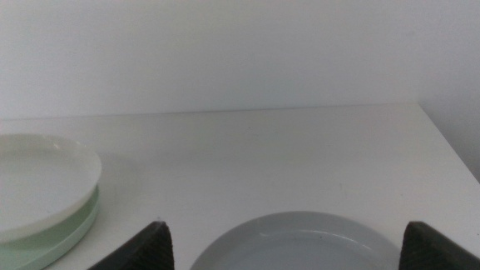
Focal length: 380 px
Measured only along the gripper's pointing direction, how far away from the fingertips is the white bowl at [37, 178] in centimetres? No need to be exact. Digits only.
32

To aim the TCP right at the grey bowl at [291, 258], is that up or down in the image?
down

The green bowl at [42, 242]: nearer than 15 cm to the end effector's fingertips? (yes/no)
No.

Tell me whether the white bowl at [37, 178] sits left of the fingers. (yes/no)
Yes.

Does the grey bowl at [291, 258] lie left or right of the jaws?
right

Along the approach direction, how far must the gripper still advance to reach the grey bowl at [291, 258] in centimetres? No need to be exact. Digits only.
19

